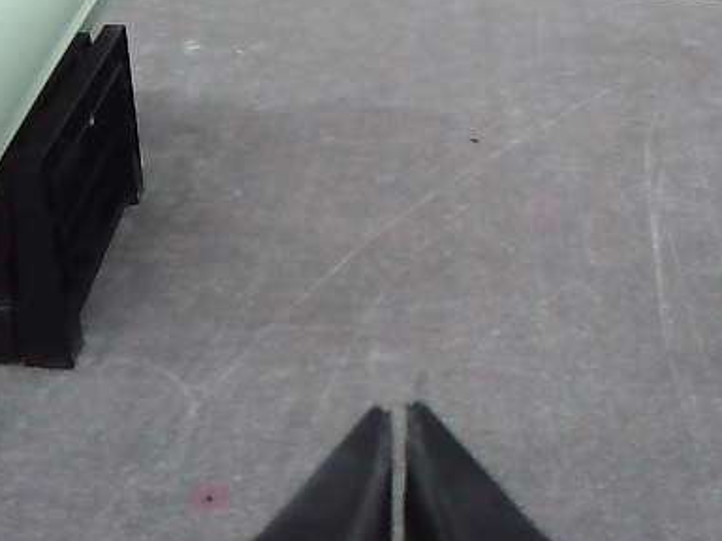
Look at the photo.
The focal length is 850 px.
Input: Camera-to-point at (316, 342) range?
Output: Roughly 31.1 centimetres from the viewpoint.
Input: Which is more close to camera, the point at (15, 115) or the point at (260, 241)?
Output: The point at (15, 115) is nearer the lens.
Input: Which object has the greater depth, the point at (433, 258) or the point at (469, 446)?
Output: I'd go with the point at (433, 258).
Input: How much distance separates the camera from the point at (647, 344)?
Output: Roughly 32.0 centimetres.
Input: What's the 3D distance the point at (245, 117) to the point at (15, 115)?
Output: The distance is about 22.8 centimetres.
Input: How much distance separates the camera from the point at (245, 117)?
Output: 45.3 centimetres.
